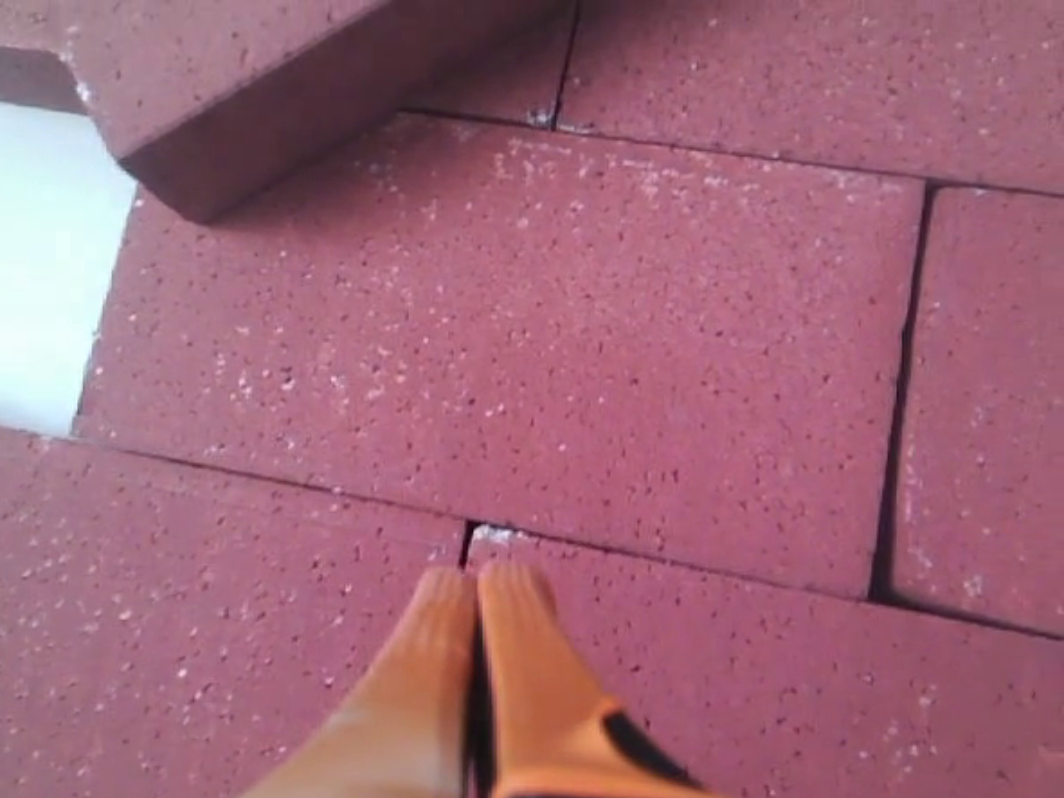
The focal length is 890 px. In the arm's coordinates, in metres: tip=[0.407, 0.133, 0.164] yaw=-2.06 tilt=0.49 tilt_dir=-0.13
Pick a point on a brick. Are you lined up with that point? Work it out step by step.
Brick: pixel (982, 458)
Going straight down, the gripper lands at: (560, 557)
Offset right in the picture ≈ 0.111 m
Offset up in the picture ≈ 0.030 m
Picture right, in the arm's axes = (cos(yaw), sin(yaw)) = (cos(-2.06), sin(-2.06)) = (-0.470, -0.883)
Picture up, in the arm's axes = (-sin(yaw), cos(yaw)) = (0.883, -0.470)
Move = offset right · picture right + offset up · picture up = 0.111 · (-0.470, -0.883) + 0.030 · (0.883, -0.470) = (-0.026, -0.112) m
Goal = tip + move = (0.407, 0.133) + (-0.026, -0.112) = (0.381, 0.021) m
Distance to move = √((-0.026)² + (-0.112)²) = 0.115 m
Lined up (within 0.02 m)? 0.115 ≥ 0.02, so no
